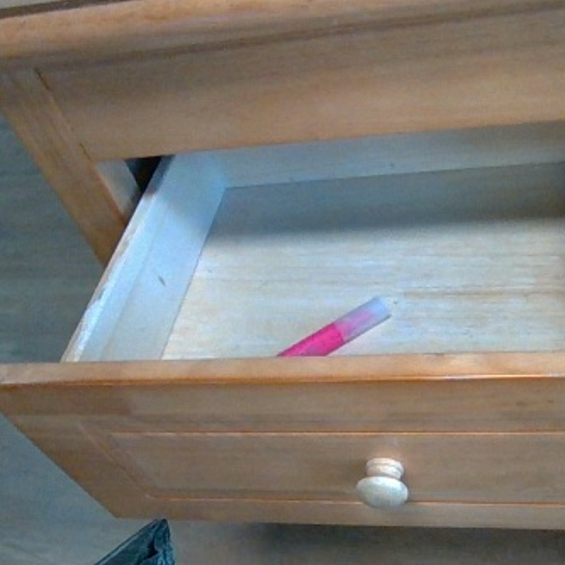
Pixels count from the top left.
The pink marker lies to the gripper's left.
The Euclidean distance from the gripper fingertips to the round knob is 21.6 centimetres.
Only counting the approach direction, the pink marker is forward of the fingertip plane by 30.2 centimetres.
